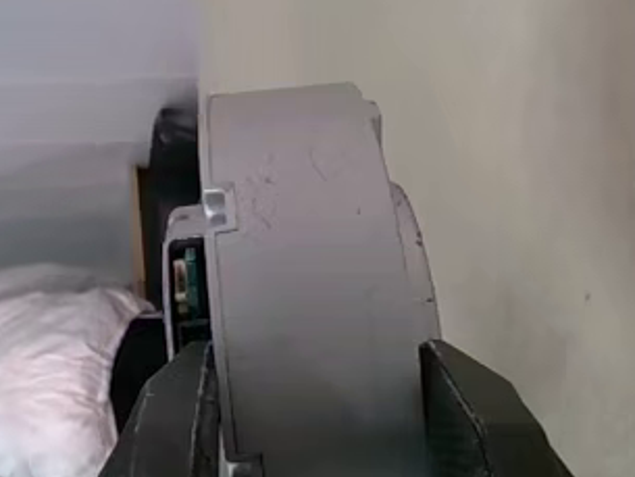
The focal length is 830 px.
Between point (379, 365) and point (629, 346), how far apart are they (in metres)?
0.136

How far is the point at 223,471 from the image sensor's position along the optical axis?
96mm

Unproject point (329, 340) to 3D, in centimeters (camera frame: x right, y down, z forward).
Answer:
(0.1, 1.2, 9.6)

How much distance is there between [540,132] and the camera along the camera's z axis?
0.245 m

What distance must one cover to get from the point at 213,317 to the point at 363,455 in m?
0.023

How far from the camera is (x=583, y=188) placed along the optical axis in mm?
227

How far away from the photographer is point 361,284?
0.324 ft

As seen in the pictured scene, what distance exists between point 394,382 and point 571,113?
0.508ft

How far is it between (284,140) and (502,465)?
5.0cm

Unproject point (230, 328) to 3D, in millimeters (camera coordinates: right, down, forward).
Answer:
(-10, 10, 95)

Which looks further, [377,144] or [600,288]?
[600,288]

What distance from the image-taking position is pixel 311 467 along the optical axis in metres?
0.096

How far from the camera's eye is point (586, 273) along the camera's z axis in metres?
0.228

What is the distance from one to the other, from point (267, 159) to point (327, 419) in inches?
1.32

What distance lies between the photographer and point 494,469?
0.253 ft

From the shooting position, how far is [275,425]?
9.5 cm

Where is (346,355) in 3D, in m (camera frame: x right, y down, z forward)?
(0.003, 0.013, 0.096)

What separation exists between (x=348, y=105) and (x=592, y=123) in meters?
0.128

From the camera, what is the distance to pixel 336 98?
114 millimetres
